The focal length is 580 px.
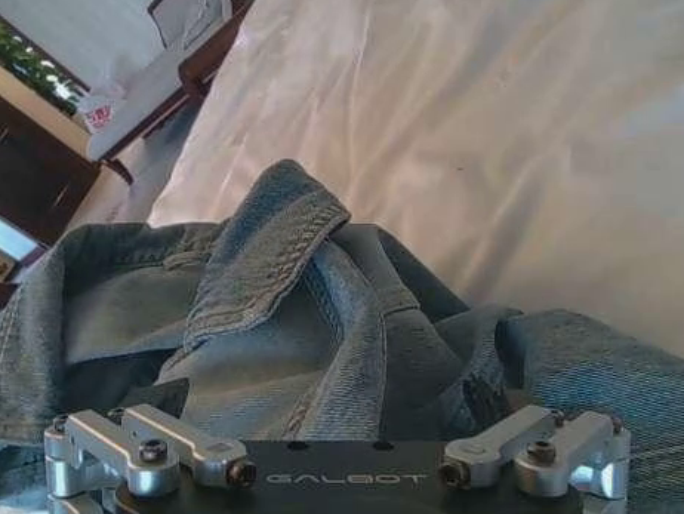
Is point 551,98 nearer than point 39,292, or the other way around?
point 39,292

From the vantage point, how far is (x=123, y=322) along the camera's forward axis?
33.0cm

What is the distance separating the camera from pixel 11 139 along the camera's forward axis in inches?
181.47

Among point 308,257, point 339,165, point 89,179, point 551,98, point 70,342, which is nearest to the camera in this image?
point 308,257

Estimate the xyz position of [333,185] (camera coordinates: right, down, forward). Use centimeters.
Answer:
(-0.9, -7.2, 58.6)

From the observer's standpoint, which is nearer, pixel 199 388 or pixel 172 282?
pixel 199 388

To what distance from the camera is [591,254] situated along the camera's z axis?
0.325 metres

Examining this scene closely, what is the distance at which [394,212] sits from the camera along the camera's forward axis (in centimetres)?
47.8

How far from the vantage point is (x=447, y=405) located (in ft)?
0.805

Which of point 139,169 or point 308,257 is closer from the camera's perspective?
point 308,257

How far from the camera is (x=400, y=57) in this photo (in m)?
0.611

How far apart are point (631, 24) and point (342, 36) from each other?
41.7cm

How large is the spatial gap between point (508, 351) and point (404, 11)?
1.762 ft

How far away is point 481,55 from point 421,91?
0.063 meters

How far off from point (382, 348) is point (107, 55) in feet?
14.753

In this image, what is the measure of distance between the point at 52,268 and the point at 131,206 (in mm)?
3541

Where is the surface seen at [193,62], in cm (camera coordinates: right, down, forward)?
(-46.9, -61.2, 179.1)

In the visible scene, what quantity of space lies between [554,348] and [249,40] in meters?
1.042

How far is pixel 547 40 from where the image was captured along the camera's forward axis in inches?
18.56

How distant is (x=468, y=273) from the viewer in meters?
0.377

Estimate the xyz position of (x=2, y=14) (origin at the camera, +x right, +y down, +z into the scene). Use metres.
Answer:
(-2.418, -1.734, 3.920)

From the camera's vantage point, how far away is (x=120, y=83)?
12.792 ft

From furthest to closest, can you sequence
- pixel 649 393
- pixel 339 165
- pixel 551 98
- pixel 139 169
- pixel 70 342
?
pixel 139 169, pixel 339 165, pixel 551 98, pixel 70 342, pixel 649 393
